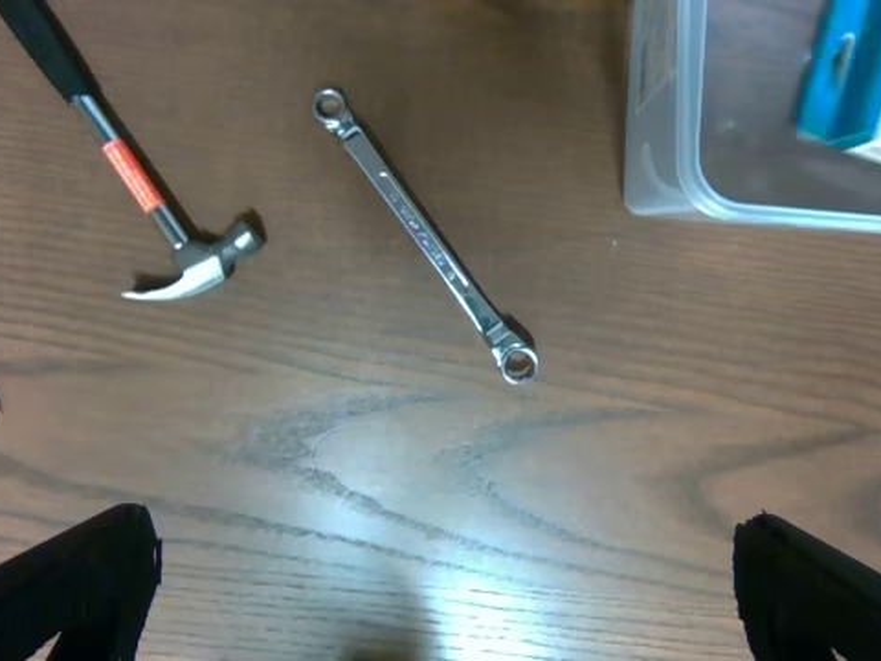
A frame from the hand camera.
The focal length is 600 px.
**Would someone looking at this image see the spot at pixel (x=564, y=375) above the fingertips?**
yes

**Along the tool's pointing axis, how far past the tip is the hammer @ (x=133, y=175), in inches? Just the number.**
8.0

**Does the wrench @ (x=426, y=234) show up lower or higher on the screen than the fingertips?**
higher

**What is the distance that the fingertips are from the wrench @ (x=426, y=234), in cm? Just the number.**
20.4

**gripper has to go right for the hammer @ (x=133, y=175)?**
no

